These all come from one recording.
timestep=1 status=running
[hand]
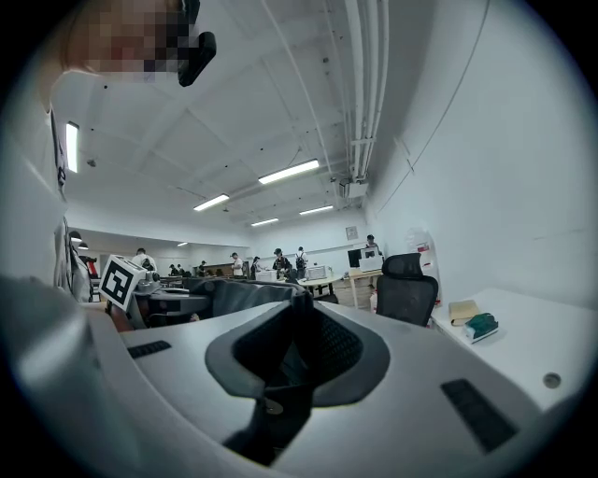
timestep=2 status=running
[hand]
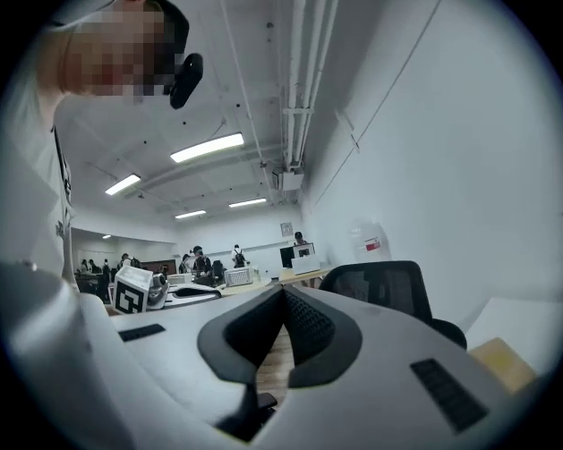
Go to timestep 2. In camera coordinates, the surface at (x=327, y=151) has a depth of 2.0 m.
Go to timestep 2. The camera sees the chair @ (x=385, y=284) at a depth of 0.3 m.
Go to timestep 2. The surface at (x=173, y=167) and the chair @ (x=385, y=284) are 4.4 m apart.
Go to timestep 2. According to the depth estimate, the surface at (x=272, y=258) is 5.3 m from the camera.
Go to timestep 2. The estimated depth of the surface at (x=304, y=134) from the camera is 1.8 m.
